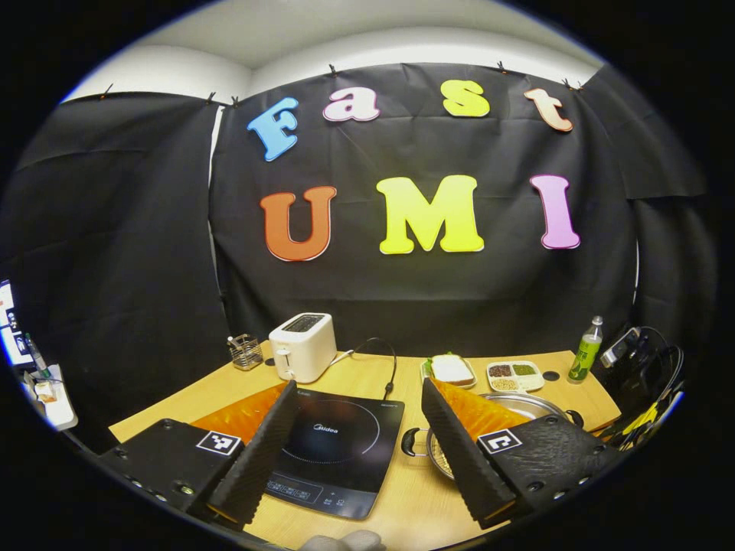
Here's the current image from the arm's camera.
Prompt: For this image, is the cooktop located at (336, 451) less than 100 millimetres away from the camera? Answer yes or no.
Response: No.

Prompt: Please report the distance between the lens and the surface at (478, 310). (Unit: mm)
Response: I'd say 755 millimetres.

Prompt: How far does the surface at (229, 241) lie from the point of view of this shot? (Unit: mm)
Response: The camera is 922 millimetres from the surface at (229, 241).

Prompt: From the camera, how far is the surface at (527, 127)? (Unit: mm)
Response: Approximately 620 millimetres.

Prompt: What's the distance to the surface at (360, 125) from the camera position? (Unit: mm)
Response: About 778 millimetres from the camera.

